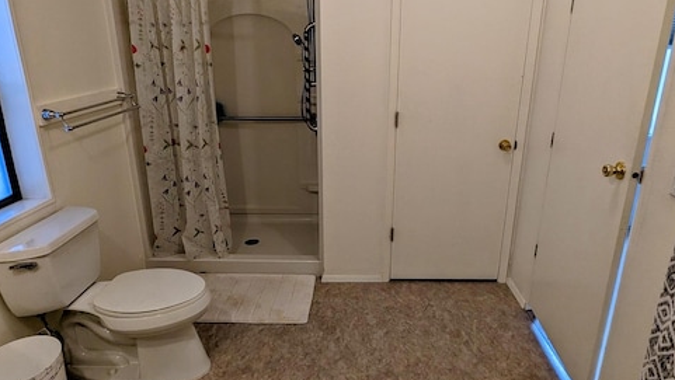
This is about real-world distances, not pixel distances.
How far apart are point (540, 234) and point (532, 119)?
0.61 meters

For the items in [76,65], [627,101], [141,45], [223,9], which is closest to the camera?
[627,101]

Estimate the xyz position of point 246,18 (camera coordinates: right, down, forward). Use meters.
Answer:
(-0.66, -1.25, 3.17)

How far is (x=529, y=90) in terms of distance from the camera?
2.30 m

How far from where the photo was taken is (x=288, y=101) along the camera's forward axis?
3.36 metres

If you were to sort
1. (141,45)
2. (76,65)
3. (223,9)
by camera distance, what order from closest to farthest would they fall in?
(76,65) < (141,45) < (223,9)

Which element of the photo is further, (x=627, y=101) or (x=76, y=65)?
(x=76, y=65)

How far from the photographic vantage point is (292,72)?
3290 mm

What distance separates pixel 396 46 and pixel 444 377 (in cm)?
163

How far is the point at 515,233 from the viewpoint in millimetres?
2574

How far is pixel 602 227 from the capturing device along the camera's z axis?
162 centimetres

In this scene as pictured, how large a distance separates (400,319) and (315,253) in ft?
2.76

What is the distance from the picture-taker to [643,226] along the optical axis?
140cm

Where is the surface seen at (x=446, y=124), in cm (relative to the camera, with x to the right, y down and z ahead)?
(61, -37, 240)

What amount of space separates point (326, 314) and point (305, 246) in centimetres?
78

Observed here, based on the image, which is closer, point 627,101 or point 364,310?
point 627,101

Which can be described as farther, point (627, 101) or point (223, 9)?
point (223, 9)

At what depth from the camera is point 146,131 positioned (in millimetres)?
2627

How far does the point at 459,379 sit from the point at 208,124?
194cm

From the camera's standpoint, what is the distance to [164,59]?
2536 millimetres

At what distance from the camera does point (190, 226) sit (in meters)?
2.83

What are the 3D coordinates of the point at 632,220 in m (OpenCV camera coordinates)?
(1.01, 0.10, 1.48)

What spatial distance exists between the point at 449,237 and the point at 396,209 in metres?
0.37
